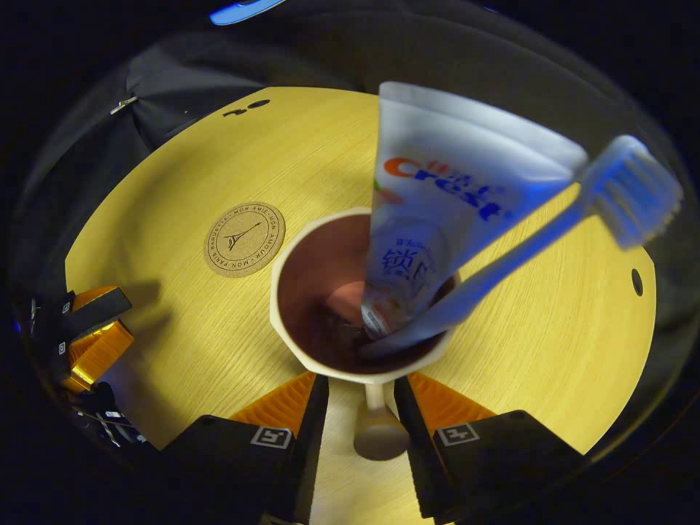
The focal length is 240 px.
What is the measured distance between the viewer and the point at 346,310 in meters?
0.17

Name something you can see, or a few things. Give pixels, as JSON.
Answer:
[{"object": "cup", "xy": [356, 307]}]

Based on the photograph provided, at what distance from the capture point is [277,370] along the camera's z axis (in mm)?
162

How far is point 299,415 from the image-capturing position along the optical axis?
8.2cm

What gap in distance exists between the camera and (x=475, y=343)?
0.16 metres

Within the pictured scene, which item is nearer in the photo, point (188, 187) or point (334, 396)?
point (334, 396)

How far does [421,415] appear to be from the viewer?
79 millimetres

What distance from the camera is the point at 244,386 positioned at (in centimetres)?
15.6

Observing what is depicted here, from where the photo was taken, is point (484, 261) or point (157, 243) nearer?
point (484, 261)

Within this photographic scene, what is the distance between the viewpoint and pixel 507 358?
0.15 metres

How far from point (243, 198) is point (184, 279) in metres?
0.12

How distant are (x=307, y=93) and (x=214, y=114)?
248 millimetres

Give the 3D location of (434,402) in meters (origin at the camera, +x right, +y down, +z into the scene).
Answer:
(0.041, 0.077, 0.089)

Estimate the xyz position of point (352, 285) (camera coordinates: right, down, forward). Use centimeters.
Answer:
(0.2, 2.0, 18.1)

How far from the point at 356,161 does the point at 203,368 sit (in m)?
0.30

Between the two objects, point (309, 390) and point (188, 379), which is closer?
point (309, 390)

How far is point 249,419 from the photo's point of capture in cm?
7.3

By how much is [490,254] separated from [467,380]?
0.13 metres
